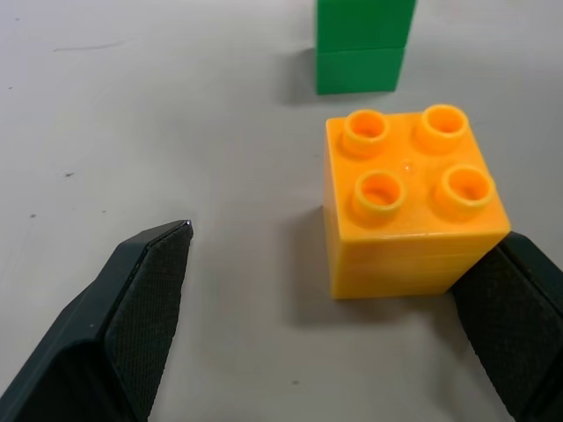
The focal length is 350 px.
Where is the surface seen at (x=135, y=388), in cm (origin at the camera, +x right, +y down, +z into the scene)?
(-2.8, 3.3, 6.4)

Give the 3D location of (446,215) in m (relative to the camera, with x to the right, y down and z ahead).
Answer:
(0.033, 0.001, 0.069)

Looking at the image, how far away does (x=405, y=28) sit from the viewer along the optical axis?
4.36 inches

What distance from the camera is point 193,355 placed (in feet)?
0.288

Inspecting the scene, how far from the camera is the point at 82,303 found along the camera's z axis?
0.060 meters

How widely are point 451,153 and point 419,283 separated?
0.032m

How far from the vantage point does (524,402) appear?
0.211 feet

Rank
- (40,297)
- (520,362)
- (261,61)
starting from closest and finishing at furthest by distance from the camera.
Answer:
(520,362) < (40,297) < (261,61)

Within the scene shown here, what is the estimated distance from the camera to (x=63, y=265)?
103mm

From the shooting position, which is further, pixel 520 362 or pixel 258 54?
pixel 258 54

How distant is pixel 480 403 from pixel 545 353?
0.028m

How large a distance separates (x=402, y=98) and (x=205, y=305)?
10.2cm

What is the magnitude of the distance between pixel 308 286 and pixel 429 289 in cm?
3.2

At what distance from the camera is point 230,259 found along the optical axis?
100 mm

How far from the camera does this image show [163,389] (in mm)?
84

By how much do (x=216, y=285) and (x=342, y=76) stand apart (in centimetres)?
8.7

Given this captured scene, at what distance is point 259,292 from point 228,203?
3.1 cm

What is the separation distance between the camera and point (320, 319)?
0.091 m

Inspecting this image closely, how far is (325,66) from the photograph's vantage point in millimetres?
124

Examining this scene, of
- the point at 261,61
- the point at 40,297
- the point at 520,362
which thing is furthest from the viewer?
the point at 261,61

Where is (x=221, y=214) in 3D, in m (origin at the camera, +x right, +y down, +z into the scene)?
(-0.020, 0.001, 0.109)

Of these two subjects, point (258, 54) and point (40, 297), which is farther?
point (258, 54)

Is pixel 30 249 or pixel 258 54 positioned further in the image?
pixel 258 54
